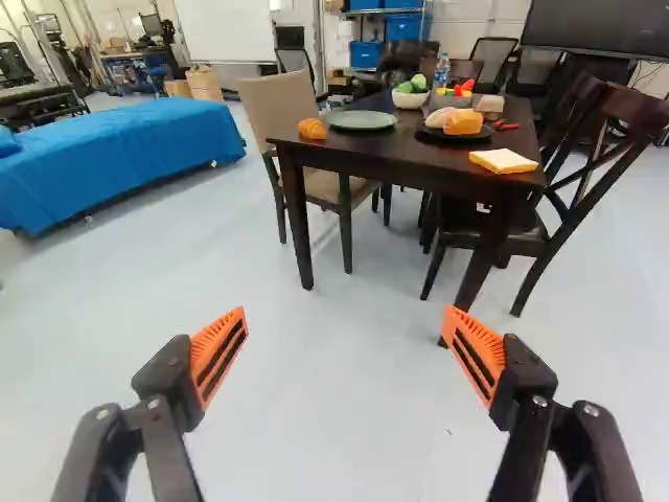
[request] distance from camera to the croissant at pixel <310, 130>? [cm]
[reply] 76.8 cm
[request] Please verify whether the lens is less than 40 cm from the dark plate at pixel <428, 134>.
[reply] no
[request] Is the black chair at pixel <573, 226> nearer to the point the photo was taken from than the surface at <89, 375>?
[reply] yes
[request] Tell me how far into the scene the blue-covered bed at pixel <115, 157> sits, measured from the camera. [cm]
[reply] 170.4 cm
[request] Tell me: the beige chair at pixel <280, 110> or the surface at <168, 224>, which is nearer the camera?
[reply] the beige chair at pixel <280, 110>
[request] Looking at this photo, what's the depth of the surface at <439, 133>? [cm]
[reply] 79.1 cm
